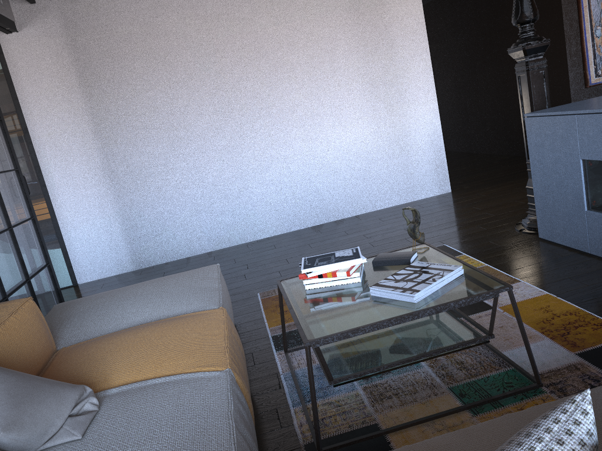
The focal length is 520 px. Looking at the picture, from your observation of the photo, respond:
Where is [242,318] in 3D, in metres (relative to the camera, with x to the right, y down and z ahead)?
(-0.36, 0.56, 3.24)

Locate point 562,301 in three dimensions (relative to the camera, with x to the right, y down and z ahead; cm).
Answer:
(126, 35, 251)

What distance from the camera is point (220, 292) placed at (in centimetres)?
272

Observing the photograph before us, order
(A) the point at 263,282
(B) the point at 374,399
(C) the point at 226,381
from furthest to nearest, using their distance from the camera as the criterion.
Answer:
(A) the point at 263,282
(B) the point at 374,399
(C) the point at 226,381

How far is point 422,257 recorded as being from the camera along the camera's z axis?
235cm

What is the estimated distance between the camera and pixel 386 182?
5461mm

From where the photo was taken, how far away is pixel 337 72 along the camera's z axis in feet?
17.0

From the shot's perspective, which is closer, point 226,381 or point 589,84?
point 226,381

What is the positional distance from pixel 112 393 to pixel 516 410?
4.44 feet

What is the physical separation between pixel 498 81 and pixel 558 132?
4.29m

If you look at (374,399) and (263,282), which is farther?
(263,282)

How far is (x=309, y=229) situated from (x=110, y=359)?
3.47 m

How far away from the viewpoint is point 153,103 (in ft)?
16.2

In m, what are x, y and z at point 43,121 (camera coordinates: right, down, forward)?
(-2.37, -0.99, 4.81)

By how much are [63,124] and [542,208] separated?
4.13 meters

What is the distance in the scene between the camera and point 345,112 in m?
5.26

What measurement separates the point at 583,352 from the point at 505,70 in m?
5.52

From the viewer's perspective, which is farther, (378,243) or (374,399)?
(378,243)

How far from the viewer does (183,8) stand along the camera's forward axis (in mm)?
4832

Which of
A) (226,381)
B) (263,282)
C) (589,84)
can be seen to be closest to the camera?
(226,381)

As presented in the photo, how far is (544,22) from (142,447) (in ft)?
20.0

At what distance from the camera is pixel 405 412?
1.92 m

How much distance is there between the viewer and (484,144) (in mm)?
7685
